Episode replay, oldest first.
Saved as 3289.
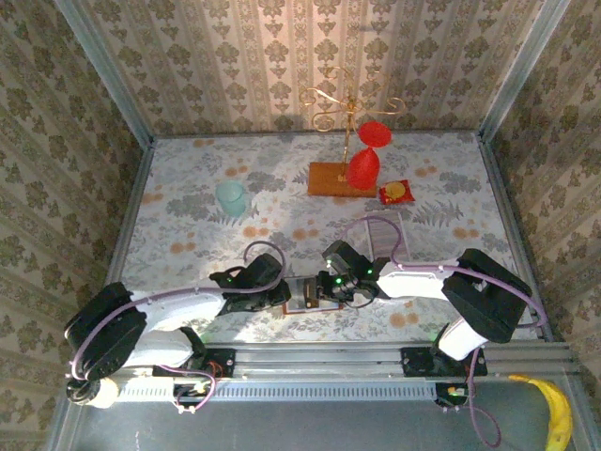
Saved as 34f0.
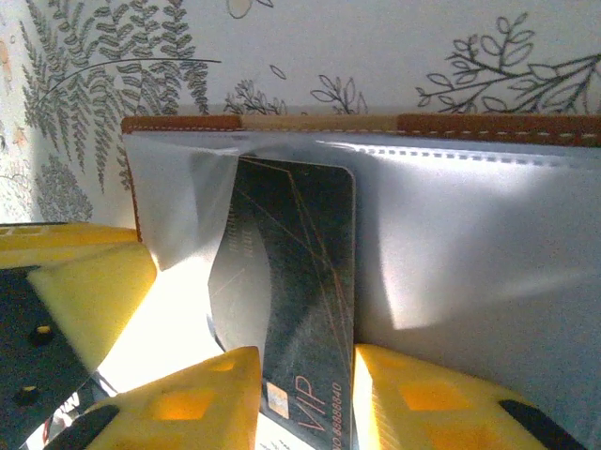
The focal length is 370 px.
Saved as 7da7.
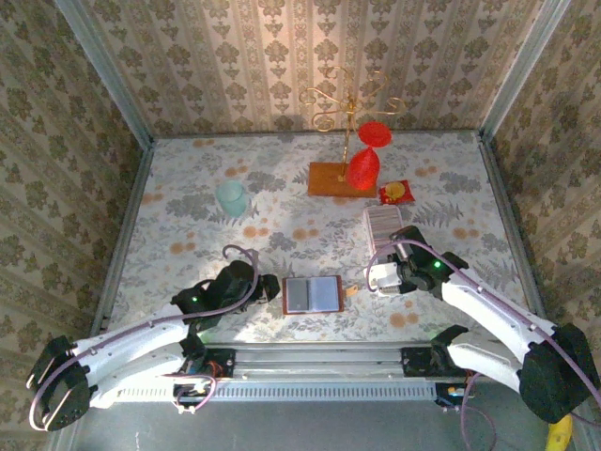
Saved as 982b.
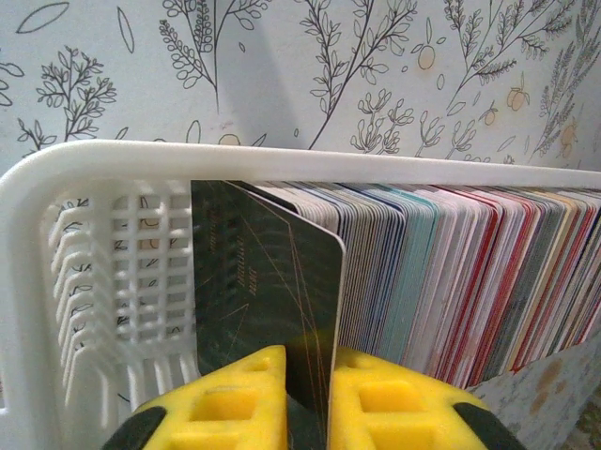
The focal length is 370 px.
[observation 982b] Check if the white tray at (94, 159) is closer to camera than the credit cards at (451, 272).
yes
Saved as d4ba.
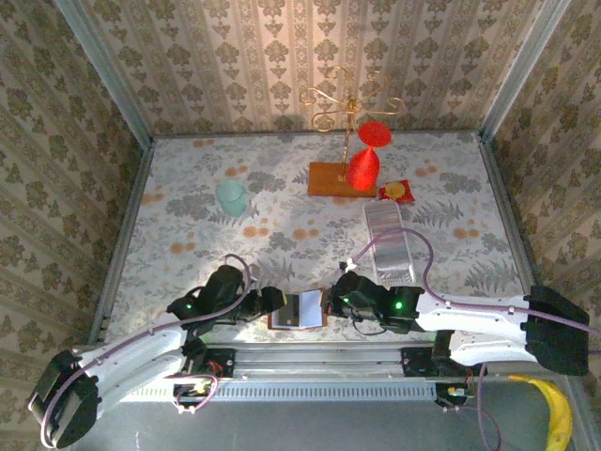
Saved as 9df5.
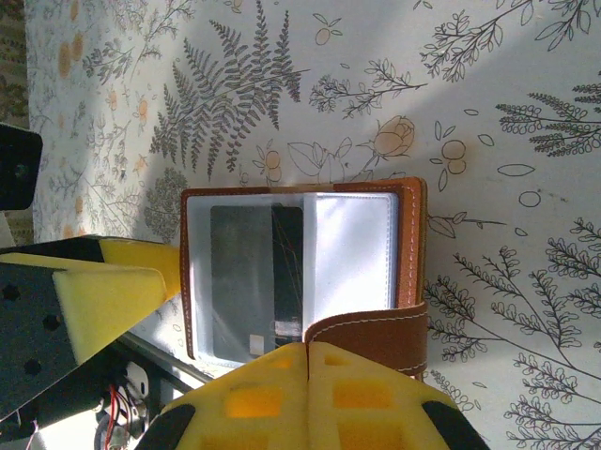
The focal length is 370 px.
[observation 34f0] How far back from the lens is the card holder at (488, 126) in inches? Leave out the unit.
2.6
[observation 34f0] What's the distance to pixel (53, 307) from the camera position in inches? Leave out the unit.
3.9
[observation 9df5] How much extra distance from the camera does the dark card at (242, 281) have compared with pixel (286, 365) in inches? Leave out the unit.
4.4
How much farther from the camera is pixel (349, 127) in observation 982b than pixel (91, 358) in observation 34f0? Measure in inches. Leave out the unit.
1.4
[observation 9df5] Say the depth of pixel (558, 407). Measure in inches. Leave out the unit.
4.8
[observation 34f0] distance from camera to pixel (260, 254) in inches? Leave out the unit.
4.0
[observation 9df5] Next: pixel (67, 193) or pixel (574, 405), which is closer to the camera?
pixel (574, 405)
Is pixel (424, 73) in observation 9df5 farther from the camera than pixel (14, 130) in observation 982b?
yes
